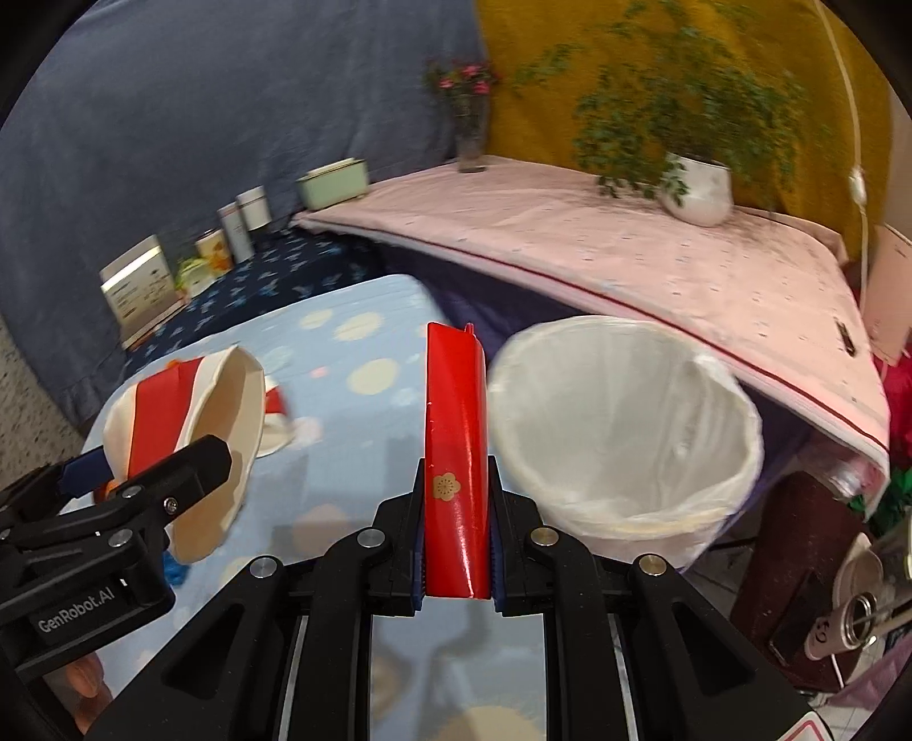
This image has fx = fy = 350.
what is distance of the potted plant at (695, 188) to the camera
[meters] 0.480
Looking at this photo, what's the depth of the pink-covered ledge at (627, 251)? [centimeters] 45.0
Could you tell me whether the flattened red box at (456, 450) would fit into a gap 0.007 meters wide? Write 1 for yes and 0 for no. 0
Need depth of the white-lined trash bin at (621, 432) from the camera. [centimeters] 43.5
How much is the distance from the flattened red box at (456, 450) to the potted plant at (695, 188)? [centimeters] 70.5
